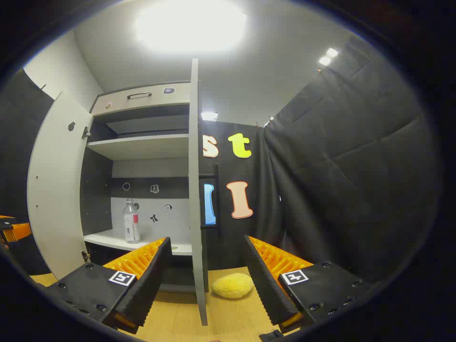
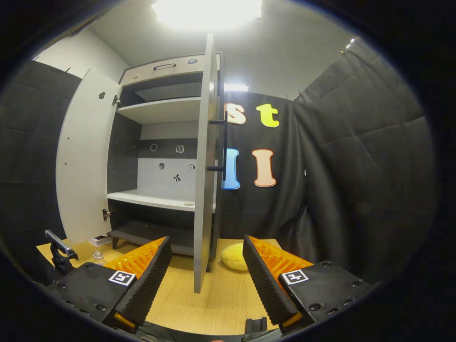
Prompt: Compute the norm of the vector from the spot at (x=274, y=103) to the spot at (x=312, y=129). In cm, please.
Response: 48.9 cm.

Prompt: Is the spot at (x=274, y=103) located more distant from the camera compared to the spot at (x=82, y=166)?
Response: Yep.

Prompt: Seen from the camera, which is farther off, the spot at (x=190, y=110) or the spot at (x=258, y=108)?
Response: The spot at (x=258, y=108).

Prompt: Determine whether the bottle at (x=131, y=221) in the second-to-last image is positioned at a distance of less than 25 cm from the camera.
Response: Nope.

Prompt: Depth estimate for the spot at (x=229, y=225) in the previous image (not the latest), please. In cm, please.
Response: 103.1 cm.

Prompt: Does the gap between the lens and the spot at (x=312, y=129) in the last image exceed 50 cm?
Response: Yep.

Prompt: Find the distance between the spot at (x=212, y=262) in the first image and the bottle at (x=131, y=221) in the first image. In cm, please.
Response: 75.2 cm.

